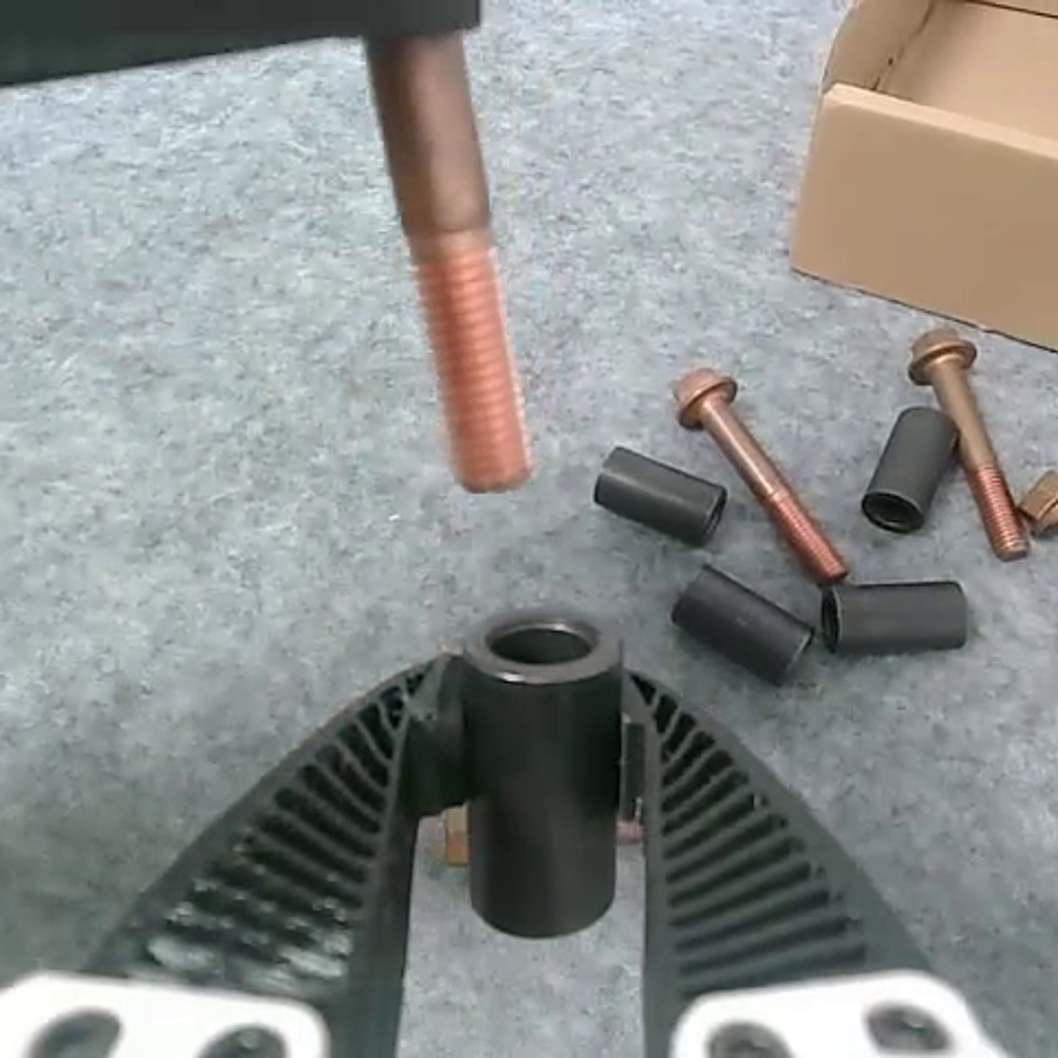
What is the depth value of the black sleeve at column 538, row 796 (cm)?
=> 12.3 cm.
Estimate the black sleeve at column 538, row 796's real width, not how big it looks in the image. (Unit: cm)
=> 2.0 cm.
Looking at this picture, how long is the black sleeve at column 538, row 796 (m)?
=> 0.043 m.
